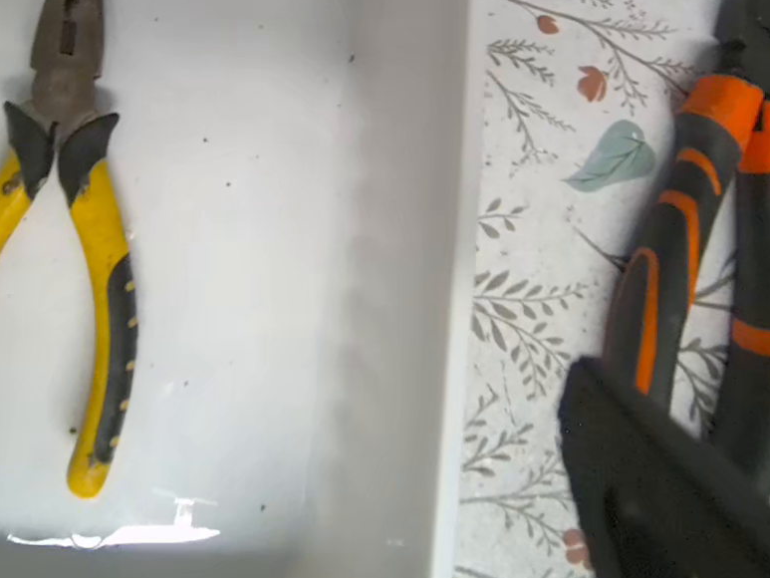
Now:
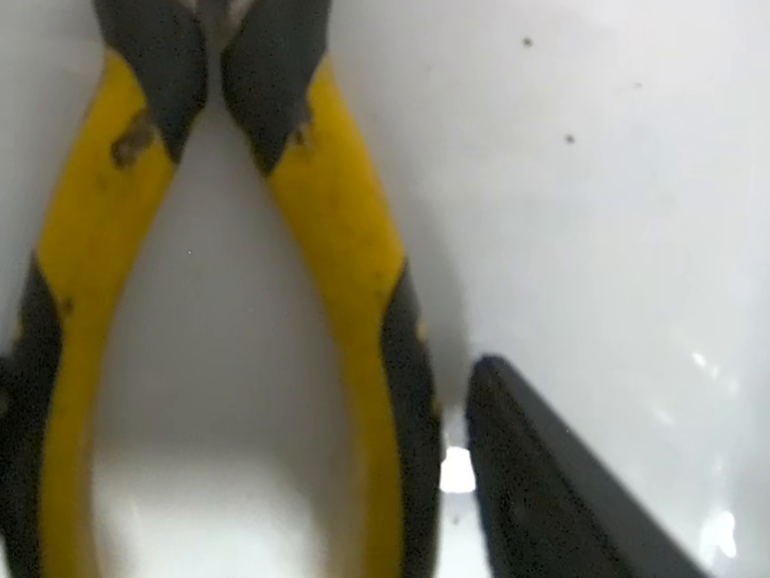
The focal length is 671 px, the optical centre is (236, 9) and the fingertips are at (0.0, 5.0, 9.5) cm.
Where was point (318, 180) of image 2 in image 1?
[89, 212]
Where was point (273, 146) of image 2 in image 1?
[73, 194]
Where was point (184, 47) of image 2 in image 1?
[42, 149]
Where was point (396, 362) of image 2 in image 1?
[114, 299]
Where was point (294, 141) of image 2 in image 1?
[81, 192]
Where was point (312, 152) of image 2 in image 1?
[88, 199]
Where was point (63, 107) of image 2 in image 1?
out of view
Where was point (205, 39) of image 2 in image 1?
[52, 147]
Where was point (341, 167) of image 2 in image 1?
[101, 207]
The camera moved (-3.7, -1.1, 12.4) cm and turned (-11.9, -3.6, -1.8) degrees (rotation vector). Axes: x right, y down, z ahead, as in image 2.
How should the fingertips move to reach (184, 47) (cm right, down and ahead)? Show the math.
Match in image 1: (42, 149)
Lens distortion: small, but non-square pixels can throw off triangulation
Depth ≈ 8.0 cm
Right of the camera = (x - centre x) · depth / focal length = (184 - 236) · 8.0 / 671 = -0.6 cm
Down from the camera = (y - centre y) · depth / focal length = (47 - 9) · 8.0 / 671 = 0.5 cm
From the fingertips = (right, down, depth) - fingertips = (-0.6, 0.5, 8.0) - (0.0, 5.0, 9.5) = (-0.6, -4.5, -1.5) cm
If I closed now, would that point be between the fingertips? no
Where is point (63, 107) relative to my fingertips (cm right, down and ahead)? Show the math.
Match in image 1: out of view, so can't triangulate
Depth ≈ 9.5 cm
Right of the camera = (x - centre x) · depth / focal length = (63 - 236) · 9.5 / 671 = -2.4 cm
Down from the camera = (y - centre y) · depth / focal length = (107 - 9) · 9.5 / 671 = 1.4 cm
From the fingertips = (right, down, depth) - fingertips = (-2.4, 1.4, 9.5) - (0.0, 5.0, 9.5) = (-2.4, -3.6, 0.0) cm
If I closed now, would that point be between the fingertips? no
